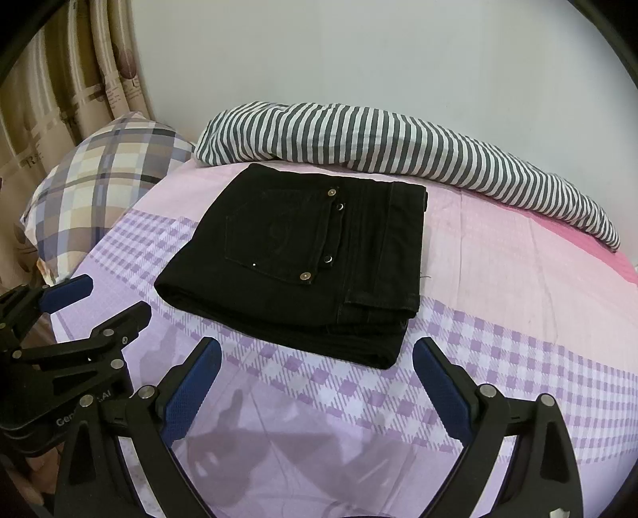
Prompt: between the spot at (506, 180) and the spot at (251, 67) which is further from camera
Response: The spot at (251, 67)

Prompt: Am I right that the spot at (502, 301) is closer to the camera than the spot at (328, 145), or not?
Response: Yes

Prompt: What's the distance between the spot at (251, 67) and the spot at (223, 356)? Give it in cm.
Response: 62.9 centimetres

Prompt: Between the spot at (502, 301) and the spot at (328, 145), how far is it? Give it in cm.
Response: 32.6 centimetres

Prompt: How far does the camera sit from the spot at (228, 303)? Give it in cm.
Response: 20.3 centimetres

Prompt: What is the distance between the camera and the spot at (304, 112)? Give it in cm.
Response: 36.0 centimetres

